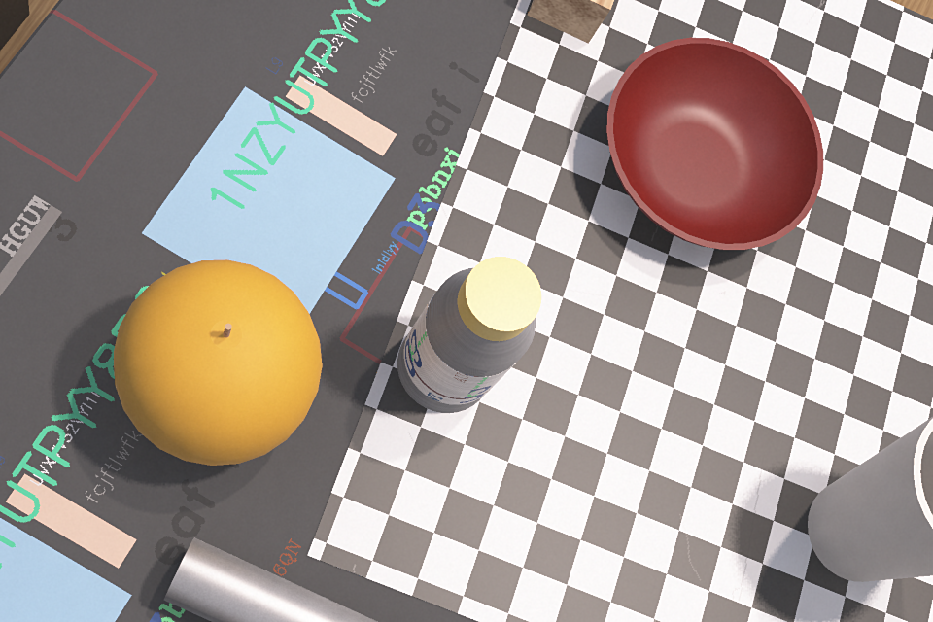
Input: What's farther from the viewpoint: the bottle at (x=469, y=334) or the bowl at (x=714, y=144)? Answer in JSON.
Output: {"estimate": "bowl"}
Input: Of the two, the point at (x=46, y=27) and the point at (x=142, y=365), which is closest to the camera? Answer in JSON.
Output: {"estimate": "point at (x=142, y=365)"}
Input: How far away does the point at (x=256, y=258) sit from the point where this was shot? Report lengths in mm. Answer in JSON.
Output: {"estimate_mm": 634}
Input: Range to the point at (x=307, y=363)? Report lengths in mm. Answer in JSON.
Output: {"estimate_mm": 560}
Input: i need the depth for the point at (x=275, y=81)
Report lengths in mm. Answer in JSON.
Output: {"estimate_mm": 662}
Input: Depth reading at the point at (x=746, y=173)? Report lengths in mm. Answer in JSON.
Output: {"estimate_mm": 702}
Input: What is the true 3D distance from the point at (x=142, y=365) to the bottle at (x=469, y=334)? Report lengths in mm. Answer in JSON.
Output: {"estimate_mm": 125}
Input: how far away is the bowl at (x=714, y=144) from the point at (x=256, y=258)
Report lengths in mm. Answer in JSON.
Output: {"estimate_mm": 232}
